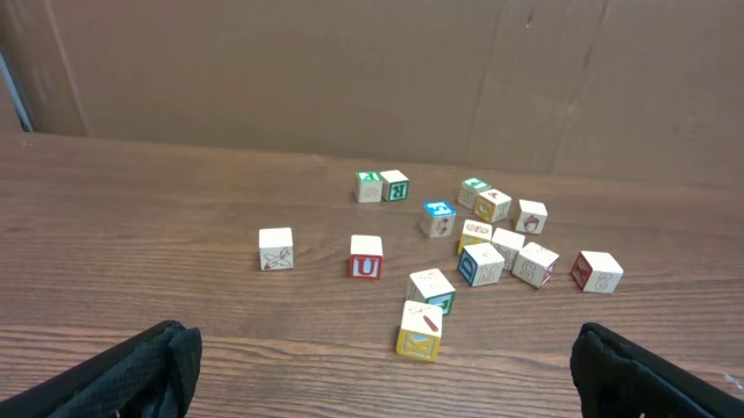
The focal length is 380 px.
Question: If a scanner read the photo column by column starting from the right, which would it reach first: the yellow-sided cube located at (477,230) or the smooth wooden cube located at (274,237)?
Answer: The yellow-sided cube.

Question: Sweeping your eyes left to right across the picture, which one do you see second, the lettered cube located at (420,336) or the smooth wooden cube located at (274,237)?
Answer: The lettered cube.

